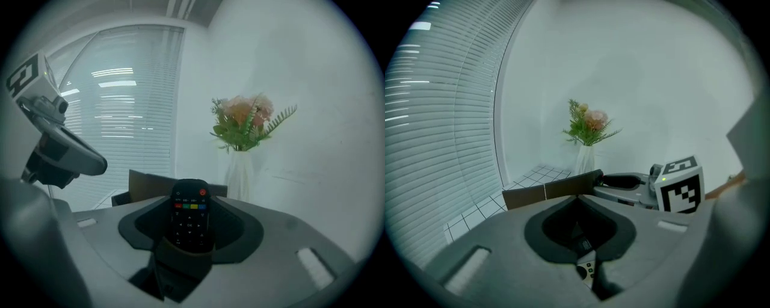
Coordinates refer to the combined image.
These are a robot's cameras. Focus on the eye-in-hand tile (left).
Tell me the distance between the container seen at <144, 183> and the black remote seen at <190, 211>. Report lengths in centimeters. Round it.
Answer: ~13 cm
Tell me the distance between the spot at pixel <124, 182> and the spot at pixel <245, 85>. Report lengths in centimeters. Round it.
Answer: ~82 cm
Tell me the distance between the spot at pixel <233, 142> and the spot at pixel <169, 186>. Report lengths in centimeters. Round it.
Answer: ~16 cm
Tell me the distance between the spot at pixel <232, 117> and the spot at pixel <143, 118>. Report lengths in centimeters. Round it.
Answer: ~49 cm
